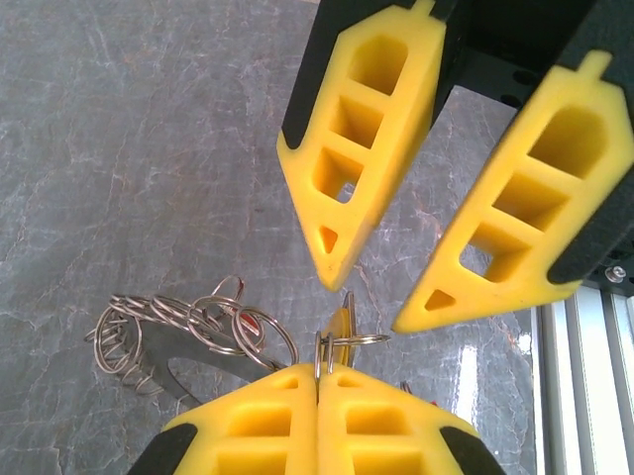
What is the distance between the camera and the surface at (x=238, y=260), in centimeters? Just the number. 30.3
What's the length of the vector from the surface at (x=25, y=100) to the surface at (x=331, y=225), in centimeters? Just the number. 43.6
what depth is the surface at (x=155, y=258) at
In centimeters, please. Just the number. 29.9
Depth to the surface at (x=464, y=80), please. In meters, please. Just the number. 0.122
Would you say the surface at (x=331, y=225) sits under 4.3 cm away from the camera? No
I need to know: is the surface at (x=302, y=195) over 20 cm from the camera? No
